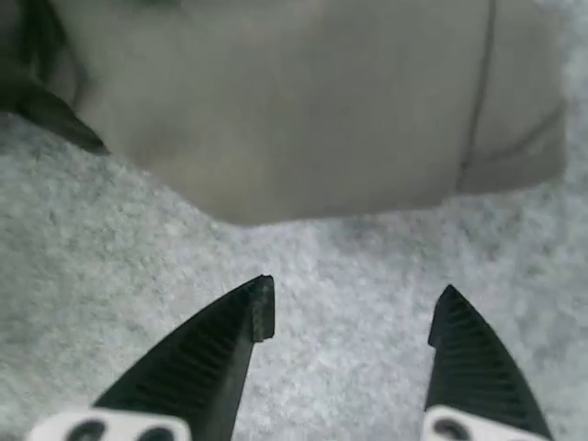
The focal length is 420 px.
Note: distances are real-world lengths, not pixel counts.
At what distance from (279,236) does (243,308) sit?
0.154ft

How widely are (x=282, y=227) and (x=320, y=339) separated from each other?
0.192 ft

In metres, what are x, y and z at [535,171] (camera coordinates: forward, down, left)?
(0.143, -0.016, -0.084)

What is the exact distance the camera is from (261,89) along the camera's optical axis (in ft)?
0.435

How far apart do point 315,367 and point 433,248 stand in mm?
78

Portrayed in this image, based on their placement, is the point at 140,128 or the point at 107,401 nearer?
the point at 107,401

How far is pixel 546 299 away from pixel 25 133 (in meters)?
0.205

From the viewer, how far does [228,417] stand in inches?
3.73

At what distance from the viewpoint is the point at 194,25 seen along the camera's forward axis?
4.90 inches

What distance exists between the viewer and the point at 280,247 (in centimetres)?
16.2

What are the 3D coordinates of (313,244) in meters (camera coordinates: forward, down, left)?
(0.161, 0.011, -0.009)

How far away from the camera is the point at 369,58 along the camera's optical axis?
12.8 centimetres

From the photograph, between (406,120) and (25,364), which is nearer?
(406,120)

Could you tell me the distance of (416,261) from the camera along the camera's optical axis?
0.163 meters

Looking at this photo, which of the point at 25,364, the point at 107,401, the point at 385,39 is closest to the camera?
the point at 107,401

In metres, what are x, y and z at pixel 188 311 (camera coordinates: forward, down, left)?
(0.179, 0.041, 0.043)

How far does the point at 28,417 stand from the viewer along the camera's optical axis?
0.709ft

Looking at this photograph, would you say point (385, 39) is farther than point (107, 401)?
Yes

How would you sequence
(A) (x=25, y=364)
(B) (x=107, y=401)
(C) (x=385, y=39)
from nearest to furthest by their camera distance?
(B) (x=107, y=401) < (C) (x=385, y=39) < (A) (x=25, y=364)

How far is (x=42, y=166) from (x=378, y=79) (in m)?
0.119

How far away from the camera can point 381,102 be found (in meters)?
0.134

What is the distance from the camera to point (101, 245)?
164 mm

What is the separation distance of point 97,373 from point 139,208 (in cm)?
9.5
